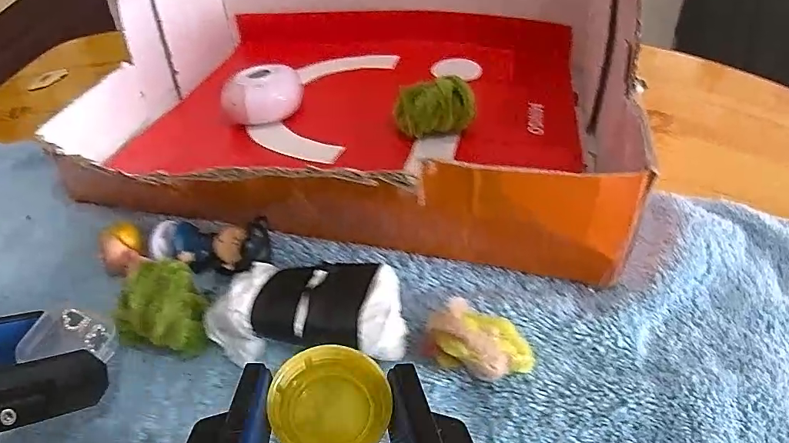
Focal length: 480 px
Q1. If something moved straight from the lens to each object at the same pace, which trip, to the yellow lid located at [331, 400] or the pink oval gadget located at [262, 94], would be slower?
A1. The pink oval gadget

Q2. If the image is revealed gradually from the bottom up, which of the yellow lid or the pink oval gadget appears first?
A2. The yellow lid

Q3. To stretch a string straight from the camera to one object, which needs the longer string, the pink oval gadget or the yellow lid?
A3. The pink oval gadget

